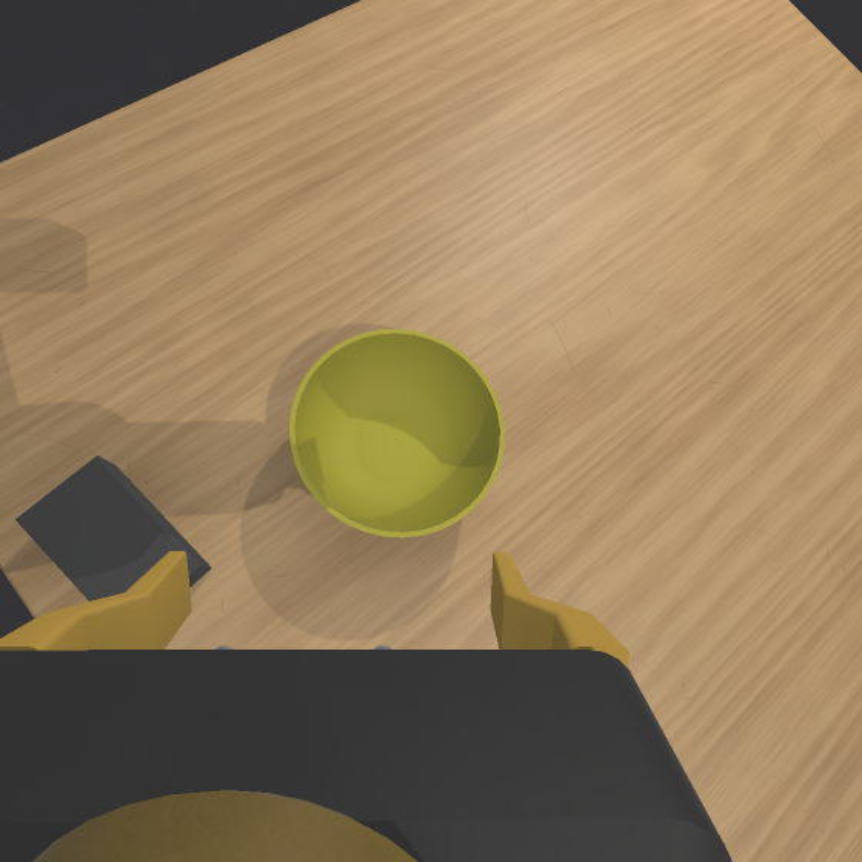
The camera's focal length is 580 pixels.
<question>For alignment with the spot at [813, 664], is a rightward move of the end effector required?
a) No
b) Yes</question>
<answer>b</answer>
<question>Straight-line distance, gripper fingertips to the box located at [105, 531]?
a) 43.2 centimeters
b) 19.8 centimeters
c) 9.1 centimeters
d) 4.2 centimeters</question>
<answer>b</answer>
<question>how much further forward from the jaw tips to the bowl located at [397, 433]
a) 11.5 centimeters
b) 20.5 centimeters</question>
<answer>b</answer>
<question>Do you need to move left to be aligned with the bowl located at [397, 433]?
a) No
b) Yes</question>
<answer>a</answer>
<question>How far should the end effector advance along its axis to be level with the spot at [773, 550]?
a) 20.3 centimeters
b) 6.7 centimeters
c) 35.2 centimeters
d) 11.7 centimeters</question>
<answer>a</answer>
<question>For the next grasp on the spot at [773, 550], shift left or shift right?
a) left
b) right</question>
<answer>b</answer>
